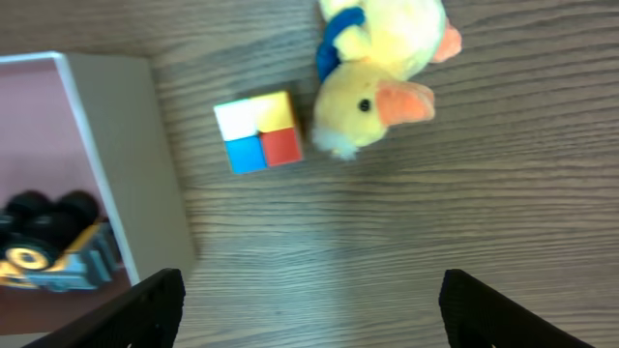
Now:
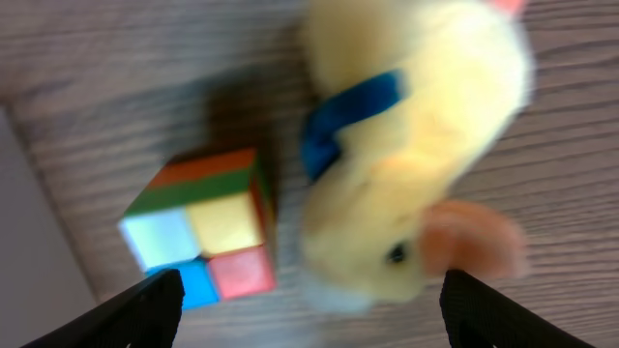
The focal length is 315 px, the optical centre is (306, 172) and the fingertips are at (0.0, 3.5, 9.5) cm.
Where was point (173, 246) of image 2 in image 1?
[241, 126]
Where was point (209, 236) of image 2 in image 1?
[262, 120]
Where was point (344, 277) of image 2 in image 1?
[336, 121]
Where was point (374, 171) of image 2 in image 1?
[353, 64]
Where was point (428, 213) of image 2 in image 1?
[382, 83]
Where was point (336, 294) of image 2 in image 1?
[332, 134]
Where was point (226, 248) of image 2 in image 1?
[272, 129]
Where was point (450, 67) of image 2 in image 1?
[389, 4]
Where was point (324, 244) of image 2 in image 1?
[325, 104]
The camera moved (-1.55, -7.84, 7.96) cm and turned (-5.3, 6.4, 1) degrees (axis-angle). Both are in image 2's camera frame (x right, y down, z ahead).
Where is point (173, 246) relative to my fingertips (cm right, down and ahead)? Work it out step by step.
Match in image 1: (241, 126)
Lens distortion: small
With the camera's turn undone = (241, 126) rotated by (5.3, -6.4, -1) degrees = (201, 95)
Parallax in y = 95 - 246 = -151 px
Pixels from centre = 95 - 172 = -77 px
Depth = (focal length * move down - pixels from centre * move ahead) / parallax = (315 * (-7.84) - (-77) * 7.96) / (-151) = (-2469.6 - (-612.92)) / (-151) = -1856.68 / (-151) = 12.3 cm
Right of the camera = (x - centre x) * depth / focal length = (173 - 306) * 12.3 / 315 = -5.2 cm
Down from the camera = (y - centre y) * depth / focal length = (246 - 172) * 12.3 / 315 = 2.9 cm
Offset = (right, down, depth) - fingertips = (-5.2, 2.9, 12.3) - (0.0, 3.5, 9.5) = (-5.2, -0.6, 2.8) cm
Between the fingers? no
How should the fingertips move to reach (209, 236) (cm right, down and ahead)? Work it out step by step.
Match in image 1: (262, 120)
Lens distortion: small
With the camera's turn undone = (262, 120) rotated by (5.3, -6.4, -1) degrees = (223, 89)
Parallax in y = 89 - 236 = -147 px
Pixels from centre = 89 - 172 = -83 px
Depth = (focal length * move down - pixels from centre * move ahead) / parallax = (315 * (-7.84) - (-83) * 7.96) / (-147) = (-2469.6 - (-660.68)) / (-147) = -1808.92 / (-147) = 12.3 cm
Right of the camera = (x - centre x) * depth / focal length = (209 - 306) * 12.3 / 315 = -3.8 cm
Down from the camera = (y - centre y) * depth / focal length = (236 - 172) * 12.3 / 315 = 2.5 cm
Offset = (right, down, depth) - fingertips = (-3.8, 2.5, 12.3) - (0.0, 3.5, 9.5) = (-3.8, -1.0, 2.8) cm
Between the fingers? no
